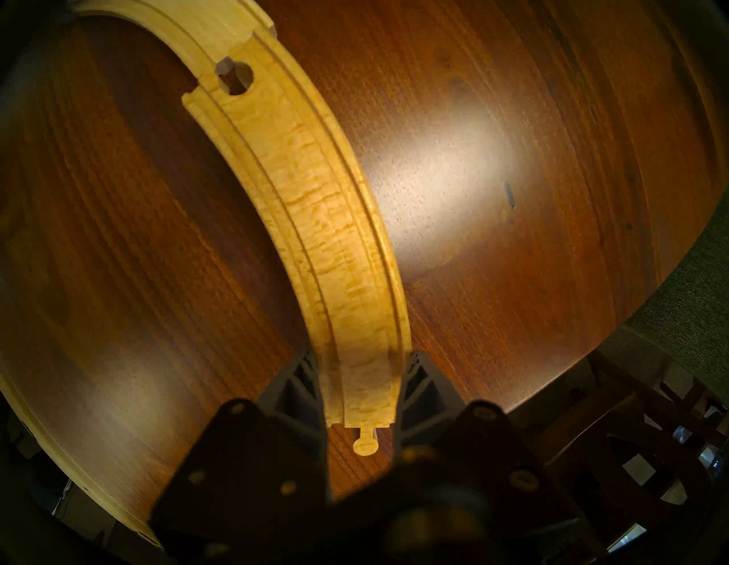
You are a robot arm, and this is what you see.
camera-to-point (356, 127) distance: 4.8 in.
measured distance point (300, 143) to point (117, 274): 4.7 in.
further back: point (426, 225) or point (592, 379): Point (592, 379).
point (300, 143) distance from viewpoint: 3.6 in.
